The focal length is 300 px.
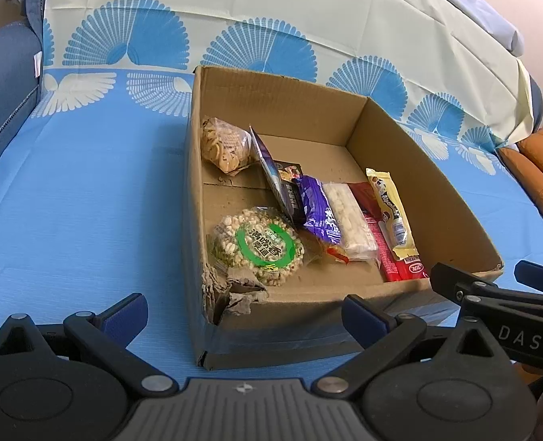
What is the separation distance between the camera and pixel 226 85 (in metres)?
0.39

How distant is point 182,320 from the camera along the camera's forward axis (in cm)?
25.3

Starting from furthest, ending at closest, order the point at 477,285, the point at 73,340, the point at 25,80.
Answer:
1. the point at 25,80
2. the point at 477,285
3. the point at 73,340

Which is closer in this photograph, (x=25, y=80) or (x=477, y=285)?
(x=477, y=285)

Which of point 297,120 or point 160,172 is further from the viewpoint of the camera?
point 297,120

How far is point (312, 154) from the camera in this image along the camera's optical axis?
0.46 m

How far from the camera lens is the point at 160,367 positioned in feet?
0.71

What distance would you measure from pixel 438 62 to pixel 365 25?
28.6cm

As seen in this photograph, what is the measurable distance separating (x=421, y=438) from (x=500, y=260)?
28.1 centimetres

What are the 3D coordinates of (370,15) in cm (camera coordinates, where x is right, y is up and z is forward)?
(26.1, 51.2, 59.1)

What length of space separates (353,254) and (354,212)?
6.0 cm

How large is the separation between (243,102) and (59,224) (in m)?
0.30

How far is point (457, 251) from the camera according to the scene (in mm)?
291

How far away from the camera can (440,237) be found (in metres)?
0.32

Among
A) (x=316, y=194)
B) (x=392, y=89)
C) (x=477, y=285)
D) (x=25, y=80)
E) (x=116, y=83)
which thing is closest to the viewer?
(x=477, y=285)

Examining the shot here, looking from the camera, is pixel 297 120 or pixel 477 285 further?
pixel 297 120

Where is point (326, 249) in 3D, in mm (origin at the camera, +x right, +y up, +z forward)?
(53, -28, 280)

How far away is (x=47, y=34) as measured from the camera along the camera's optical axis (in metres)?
0.39

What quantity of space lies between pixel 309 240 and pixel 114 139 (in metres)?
0.34

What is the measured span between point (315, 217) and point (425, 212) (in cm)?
16.7

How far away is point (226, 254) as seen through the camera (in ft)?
0.83

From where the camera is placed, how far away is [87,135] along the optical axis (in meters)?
0.40

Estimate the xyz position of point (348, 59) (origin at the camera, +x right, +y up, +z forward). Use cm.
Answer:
(20.1, 40.0, 65.3)
